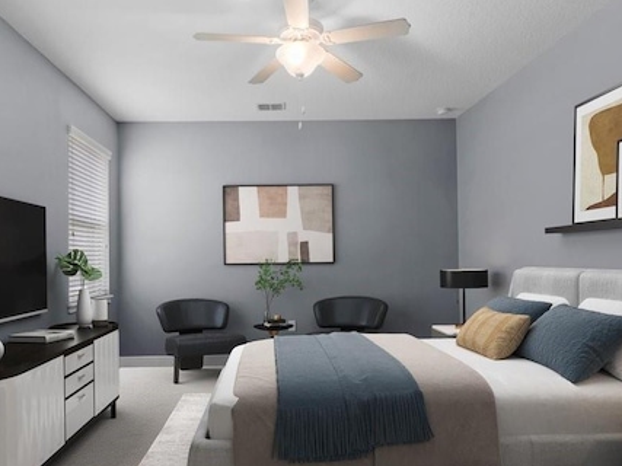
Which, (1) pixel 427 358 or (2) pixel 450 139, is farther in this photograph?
(2) pixel 450 139

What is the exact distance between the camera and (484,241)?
5.74 m

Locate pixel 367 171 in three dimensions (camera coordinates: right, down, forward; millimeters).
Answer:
(644, -706, 6453)

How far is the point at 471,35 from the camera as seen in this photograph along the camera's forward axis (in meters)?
4.14

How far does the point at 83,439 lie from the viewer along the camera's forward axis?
12.0 ft

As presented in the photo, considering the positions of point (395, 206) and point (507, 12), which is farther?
point (395, 206)

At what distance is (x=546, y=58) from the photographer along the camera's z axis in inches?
176

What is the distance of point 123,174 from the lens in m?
6.21

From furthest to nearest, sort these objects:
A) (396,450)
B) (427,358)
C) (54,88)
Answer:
(54,88)
(427,358)
(396,450)

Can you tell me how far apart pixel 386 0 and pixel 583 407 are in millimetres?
2573

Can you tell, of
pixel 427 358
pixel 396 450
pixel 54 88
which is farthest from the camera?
pixel 54 88

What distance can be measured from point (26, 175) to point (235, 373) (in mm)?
2131

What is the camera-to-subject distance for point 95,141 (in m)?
5.30

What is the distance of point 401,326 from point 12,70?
4632 mm

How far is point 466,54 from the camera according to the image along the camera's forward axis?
4.51m

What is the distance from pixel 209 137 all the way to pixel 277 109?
943 millimetres

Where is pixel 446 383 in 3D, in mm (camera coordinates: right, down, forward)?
(677, 759, 2784)

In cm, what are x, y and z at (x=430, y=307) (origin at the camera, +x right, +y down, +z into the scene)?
(137, 87, 641)

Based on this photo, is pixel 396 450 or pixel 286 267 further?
pixel 286 267

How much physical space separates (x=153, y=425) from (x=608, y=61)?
397cm

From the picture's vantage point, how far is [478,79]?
5161 mm

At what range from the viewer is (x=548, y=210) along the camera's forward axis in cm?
447

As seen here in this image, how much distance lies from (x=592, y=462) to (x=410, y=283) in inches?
147
